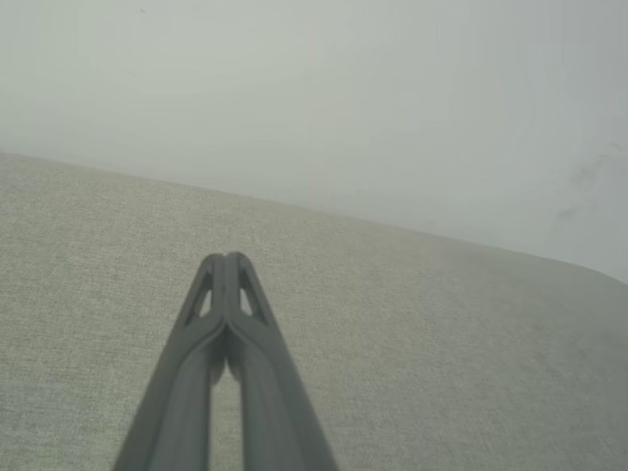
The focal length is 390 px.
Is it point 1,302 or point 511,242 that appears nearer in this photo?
point 1,302

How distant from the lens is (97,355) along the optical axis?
0.674 ft

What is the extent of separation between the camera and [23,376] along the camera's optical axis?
178 mm

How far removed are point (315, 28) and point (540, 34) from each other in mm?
361

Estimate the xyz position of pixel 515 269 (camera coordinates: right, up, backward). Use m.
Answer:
(0.241, -0.042, -0.520)

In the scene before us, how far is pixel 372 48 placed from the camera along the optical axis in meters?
0.611

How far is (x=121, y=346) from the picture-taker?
21.7 cm

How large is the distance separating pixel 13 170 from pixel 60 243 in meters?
0.162

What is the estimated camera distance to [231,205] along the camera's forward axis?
1.411ft

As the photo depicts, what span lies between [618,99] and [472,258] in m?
0.505

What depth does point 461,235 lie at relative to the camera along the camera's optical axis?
0.842 m

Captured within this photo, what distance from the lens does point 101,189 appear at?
14.81 inches

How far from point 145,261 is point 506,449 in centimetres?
27.7

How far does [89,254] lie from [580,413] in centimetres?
38.8

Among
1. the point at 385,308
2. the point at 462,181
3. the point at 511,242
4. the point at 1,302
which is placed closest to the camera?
the point at 1,302

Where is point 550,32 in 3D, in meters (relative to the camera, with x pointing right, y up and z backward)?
(0.366, 0.319, -0.668)

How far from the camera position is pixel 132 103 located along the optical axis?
1.848ft

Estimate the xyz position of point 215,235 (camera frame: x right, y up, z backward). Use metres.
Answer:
(-0.092, 0.000, -0.357)

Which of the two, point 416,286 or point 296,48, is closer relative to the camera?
point 416,286

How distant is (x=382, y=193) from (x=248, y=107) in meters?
0.294

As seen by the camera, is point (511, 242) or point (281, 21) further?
point (511, 242)

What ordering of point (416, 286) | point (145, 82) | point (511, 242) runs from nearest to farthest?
point (416, 286) → point (145, 82) → point (511, 242)

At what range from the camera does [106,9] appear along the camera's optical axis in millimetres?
492
